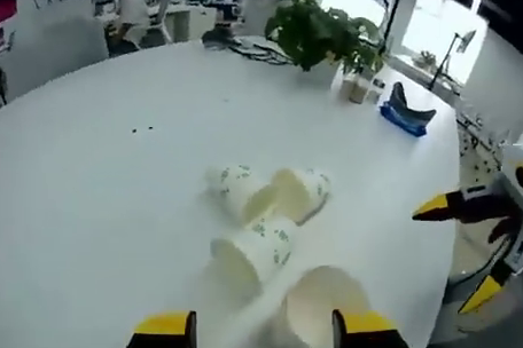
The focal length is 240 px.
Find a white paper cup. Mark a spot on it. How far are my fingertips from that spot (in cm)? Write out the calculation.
Where the fingertips would meet: pixel (257, 292), depth ≈ 12.4 cm
White paper cup: pixel (257, 251), depth ≈ 22.9 cm
Ahead = object depth - fingertip depth = 22.9 - 12.4 = 10.5 cm
Right of the fingertips ≈ -0.2 cm
Down from the fingertips ≈ 0.0 cm
Straight-line distance = sqrt(ahead^2 + right^2 + down^2) = sqrt(10.5^2 + (-0.2)^2 + 0.0^2) = 10.5 cm
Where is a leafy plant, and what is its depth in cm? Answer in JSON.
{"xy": [313, 34], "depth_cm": 55.2}
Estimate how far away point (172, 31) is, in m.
2.358
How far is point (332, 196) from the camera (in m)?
0.393
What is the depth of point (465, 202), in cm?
20.6
